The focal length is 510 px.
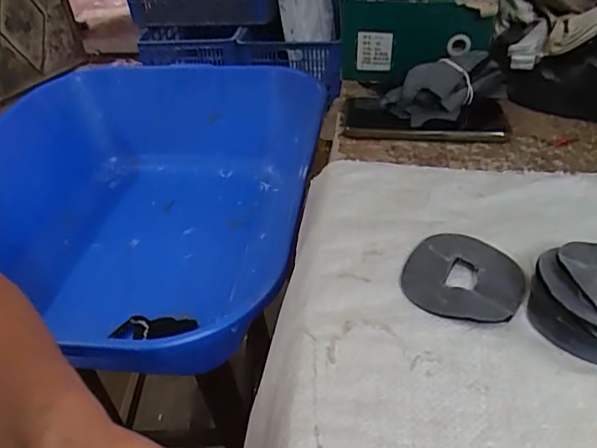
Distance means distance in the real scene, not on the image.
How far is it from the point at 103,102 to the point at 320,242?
684 mm

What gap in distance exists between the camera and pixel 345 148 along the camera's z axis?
0.50m

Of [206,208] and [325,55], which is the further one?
[325,55]

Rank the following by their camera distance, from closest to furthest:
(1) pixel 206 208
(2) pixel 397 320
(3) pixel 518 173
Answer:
(2) pixel 397 320, (3) pixel 518 173, (1) pixel 206 208

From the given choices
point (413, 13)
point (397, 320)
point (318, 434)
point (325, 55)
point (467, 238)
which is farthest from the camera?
point (325, 55)

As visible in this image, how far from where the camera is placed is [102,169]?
36.96 inches

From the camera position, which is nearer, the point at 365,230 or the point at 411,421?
the point at 411,421

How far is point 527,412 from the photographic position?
275 millimetres

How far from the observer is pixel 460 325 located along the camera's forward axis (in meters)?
0.32

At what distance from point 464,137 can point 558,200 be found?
121mm

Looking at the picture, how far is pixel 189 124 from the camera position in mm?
934

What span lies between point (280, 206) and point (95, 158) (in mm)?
364

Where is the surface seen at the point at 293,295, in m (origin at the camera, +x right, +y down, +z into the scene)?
(-0.004, 0.051, 0.358)

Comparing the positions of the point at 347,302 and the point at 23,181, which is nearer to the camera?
the point at 347,302

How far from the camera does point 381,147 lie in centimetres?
50.8

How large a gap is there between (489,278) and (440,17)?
1.229 feet

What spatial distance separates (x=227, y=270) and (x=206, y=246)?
0.06 metres

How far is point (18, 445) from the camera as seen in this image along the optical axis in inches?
7.48

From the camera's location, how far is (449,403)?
0.28m

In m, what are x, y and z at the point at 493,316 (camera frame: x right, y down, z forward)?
(0.122, 0.058, 0.317)

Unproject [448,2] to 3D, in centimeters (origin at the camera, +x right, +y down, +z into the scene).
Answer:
(16.9, -25.0, 57.2)

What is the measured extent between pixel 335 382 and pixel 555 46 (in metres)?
0.53

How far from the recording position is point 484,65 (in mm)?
553
